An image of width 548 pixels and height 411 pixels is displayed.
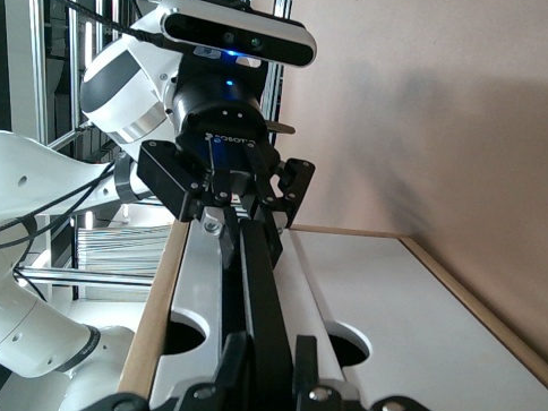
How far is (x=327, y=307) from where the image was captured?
241 millimetres

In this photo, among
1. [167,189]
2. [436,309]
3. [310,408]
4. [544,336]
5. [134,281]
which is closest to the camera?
[310,408]

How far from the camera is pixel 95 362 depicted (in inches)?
29.54

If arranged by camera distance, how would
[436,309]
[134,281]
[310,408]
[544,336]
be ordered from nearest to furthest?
[310,408]
[544,336]
[436,309]
[134,281]

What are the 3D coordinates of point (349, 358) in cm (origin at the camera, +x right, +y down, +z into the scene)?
(3.6, 7.4, 21.0)

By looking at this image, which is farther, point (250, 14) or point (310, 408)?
point (250, 14)

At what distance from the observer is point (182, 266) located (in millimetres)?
262

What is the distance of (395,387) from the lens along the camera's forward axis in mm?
183

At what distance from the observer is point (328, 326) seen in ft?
0.749

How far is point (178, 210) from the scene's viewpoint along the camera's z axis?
273 millimetres

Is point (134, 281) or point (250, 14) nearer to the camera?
point (250, 14)

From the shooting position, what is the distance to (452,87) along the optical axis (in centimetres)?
33.5

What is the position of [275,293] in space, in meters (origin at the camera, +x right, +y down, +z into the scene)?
(0.001, 0.037, 0.183)

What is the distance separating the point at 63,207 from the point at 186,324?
0.371m

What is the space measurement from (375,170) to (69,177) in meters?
0.342

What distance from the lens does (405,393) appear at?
180mm

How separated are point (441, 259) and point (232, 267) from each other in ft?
0.574

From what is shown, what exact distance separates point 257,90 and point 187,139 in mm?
76

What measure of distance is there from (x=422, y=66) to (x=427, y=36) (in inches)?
1.02

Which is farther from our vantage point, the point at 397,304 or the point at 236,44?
the point at 236,44

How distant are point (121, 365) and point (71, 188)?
0.399 m

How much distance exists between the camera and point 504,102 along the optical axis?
0.883 feet

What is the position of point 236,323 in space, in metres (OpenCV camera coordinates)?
(-0.018, 0.055, 0.208)
